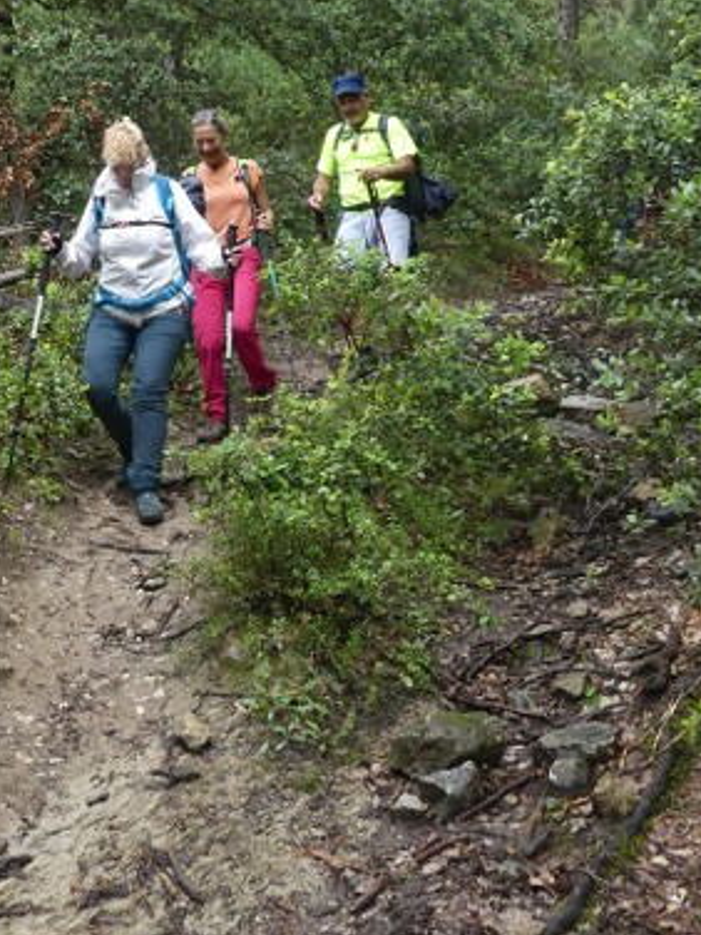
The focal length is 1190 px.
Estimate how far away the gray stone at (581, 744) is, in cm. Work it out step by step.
Opposite edges: (538, 739), (616, 743)
Actual size ≈ 29.8 cm
Size in the image = √((616 - 538)² + (743 - 739)²) = 78 px
Depth = focal length · actual size / size in the image = 1190 · 29.8 / 78 = 454.6 cm
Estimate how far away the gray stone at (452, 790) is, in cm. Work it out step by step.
Opposite edges: (419, 794), (480, 776)
Actual size ≈ 23.7 cm
Size in the image = √((480 - 419)² + (794 - 776)²) = 64 px
Depth = focal length · actual size / size in the image = 1190 · 23.7 / 64 = 440.7 cm
